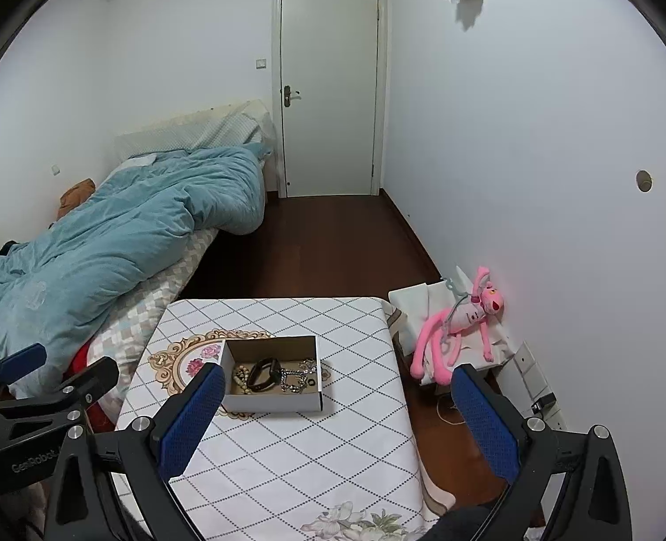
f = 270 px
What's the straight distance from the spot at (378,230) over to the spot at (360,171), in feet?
~2.4 ft.
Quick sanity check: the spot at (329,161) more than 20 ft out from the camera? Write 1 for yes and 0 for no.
0
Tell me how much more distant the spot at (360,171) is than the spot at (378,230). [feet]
~1.4 ft.
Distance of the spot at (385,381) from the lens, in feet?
~1.6 ft.
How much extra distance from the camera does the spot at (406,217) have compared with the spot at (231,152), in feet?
~0.8 ft.
